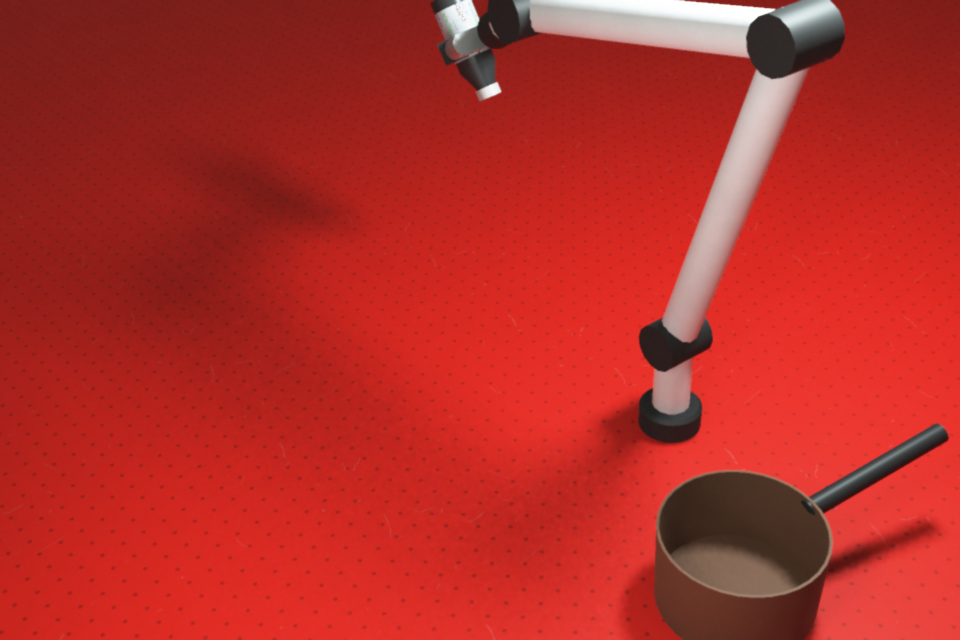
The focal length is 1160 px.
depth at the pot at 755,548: 4.1 ft
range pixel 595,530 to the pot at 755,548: 0.6 ft
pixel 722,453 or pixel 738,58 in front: pixel 722,453
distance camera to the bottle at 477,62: 4.8 ft
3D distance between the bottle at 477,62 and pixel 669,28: 1.3 ft
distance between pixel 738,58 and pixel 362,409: 4.0 ft
